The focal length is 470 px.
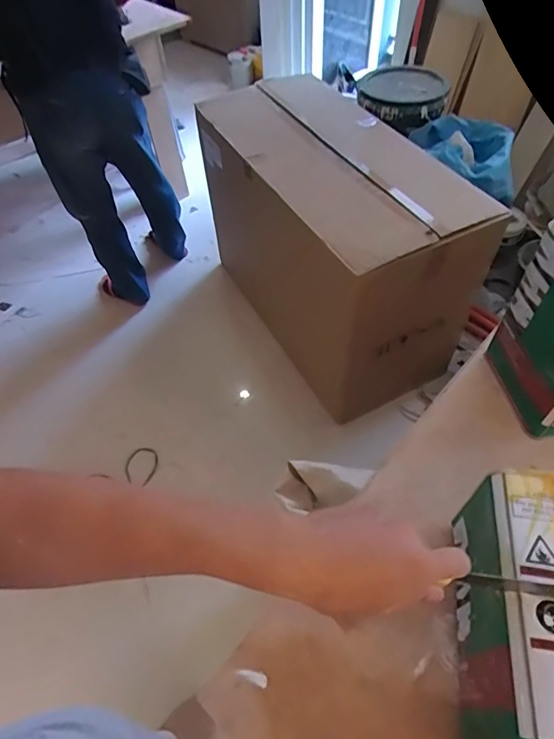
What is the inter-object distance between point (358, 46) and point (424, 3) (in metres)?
0.800

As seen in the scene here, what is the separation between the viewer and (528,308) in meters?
0.564

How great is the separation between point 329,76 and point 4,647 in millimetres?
2677

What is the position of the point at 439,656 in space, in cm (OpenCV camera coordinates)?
(16.4, 29.0, 47.6)

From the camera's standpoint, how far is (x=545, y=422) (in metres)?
0.572

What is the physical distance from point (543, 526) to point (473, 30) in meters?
1.859

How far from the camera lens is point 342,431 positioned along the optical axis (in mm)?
1519

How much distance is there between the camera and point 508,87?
164.5 cm

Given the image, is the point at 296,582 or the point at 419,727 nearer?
the point at 296,582

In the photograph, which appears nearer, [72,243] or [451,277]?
[451,277]

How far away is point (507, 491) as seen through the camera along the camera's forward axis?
412 mm

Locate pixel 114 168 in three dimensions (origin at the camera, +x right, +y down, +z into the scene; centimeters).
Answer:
(-65.6, -81.1, 189.9)

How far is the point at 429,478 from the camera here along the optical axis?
58.1 centimetres

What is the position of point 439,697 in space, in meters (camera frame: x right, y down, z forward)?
(0.154, 0.311, 0.446)

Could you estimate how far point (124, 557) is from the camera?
11.46 inches

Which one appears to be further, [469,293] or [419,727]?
[469,293]

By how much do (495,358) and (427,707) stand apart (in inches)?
16.48

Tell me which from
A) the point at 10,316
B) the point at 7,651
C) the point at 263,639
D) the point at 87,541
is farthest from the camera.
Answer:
the point at 10,316

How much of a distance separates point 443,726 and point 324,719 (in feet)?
0.358

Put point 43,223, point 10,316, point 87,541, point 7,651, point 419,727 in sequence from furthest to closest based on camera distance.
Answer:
point 43,223
point 10,316
point 7,651
point 419,727
point 87,541

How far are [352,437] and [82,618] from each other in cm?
90.4

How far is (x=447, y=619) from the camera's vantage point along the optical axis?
0.485m

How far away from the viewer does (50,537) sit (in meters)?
0.282
